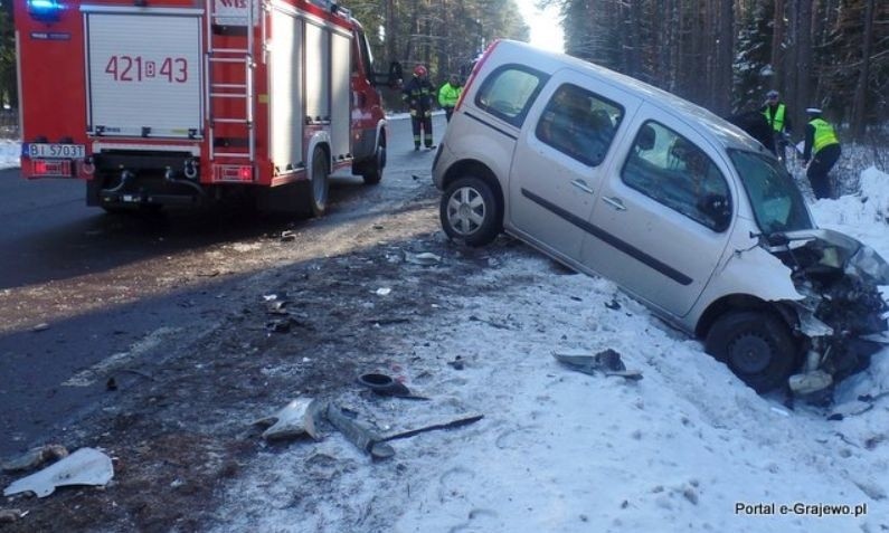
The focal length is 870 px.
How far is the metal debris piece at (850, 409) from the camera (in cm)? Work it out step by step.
Opposite edges: (827, 417), (874, 403)
Actual size ≈ 36.4 cm
Apparent size = √((874 - 827)² + (417 - 403)²) = 49 px
Distance from the camera = focal length × actual size / apparent size = 870 × 36.4 / 49 = 646.3 cm
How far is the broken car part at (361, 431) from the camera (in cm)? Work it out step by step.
Opposite edges: (324, 408), (390, 457)
Actual size ≈ 39.6 cm
Apparent size = √((390 - 324)² + (457 - 408)²) = 82 px
Distance from the camera = focal length × actual size / apparent size = 870 × 39.6 / 82 = 420.1 cm
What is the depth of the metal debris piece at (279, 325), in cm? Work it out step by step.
Opposite edges: (265, 326), (293, 323)
Actual size ≈ 19.9 cm
Apparent size = √((293 - 265)² + (326 - 323)²) = 28 px
Distance from the camera = focal length × actual size / apparent size = 870 × 19.9 / 28 = 618.3 cm
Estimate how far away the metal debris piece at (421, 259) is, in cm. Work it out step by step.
Opposite edges: (404, 258), (441, 259)
Actual size ≈ 36.7 cm
Apparent size = √((441 - 404)² + (259 - 258)²) = 37 px
Distance from the camera = focal length × actual size / apparent size = 870 × 36.7 / 37 = 862.9 cm
